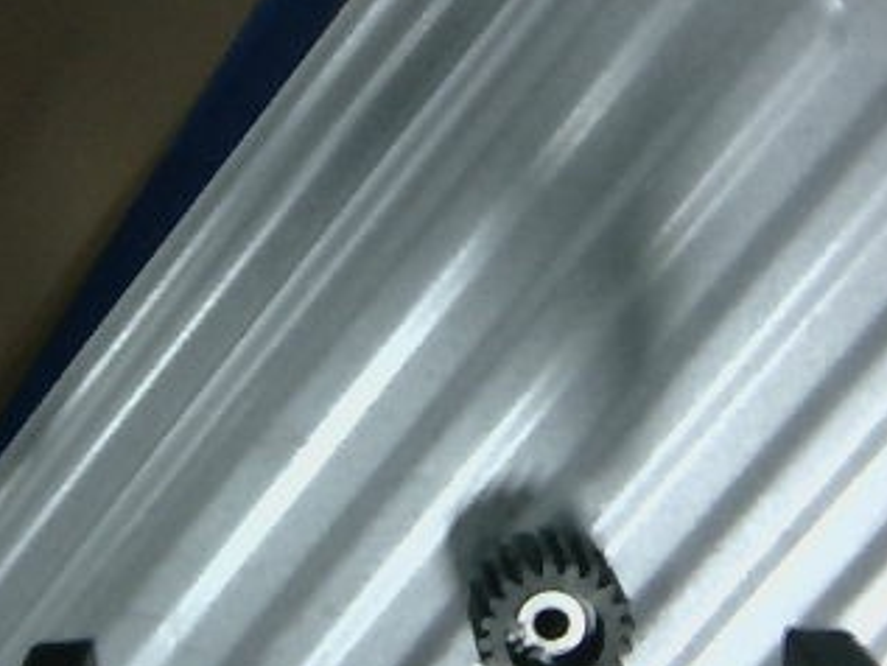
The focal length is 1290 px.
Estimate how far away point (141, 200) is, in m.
0.18
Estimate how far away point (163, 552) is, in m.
0.19
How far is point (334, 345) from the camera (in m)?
0.18
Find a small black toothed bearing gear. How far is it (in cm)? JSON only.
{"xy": [547, 603], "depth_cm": 17.5}
